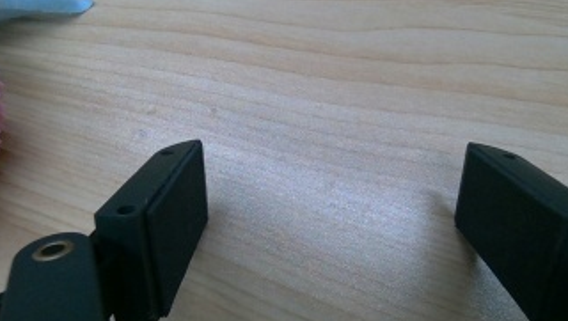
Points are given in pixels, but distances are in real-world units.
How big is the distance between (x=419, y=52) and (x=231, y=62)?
0.07m

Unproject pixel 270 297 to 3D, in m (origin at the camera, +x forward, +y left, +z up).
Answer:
(0.096, 0.003, -0.034)

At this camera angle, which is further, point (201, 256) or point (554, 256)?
point (201, 256)

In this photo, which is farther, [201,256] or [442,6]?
[442,6]

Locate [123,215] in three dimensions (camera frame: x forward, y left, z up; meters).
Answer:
(0.062, 0.025, -0.009)

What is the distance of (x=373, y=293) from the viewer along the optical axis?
0.10 meters

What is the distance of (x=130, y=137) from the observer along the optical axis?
0.12m

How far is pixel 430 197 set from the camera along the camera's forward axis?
106 millimetres

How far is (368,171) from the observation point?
0.362 ft

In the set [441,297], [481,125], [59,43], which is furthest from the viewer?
[59,43]

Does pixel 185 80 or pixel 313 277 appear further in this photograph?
pixel 185 80

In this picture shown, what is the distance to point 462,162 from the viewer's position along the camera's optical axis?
11.1 centimetres

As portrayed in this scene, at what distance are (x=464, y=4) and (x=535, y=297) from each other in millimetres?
115

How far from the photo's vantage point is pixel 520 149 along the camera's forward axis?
112mm

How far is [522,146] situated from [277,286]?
83 mm

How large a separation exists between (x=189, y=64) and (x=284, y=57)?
32 mm

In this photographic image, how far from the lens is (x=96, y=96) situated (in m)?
0.13

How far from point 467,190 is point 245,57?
0.08 meters

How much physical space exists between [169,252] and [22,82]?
0.10 metres

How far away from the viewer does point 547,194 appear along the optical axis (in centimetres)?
6.5

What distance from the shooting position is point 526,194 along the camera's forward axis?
0.07 metres

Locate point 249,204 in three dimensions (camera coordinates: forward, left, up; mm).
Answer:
(107, 9, -12)

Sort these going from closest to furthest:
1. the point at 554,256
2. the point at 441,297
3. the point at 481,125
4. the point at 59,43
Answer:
the point at 554,256 < the point at 441,297 < the point at 481,125 < the point at 59,43
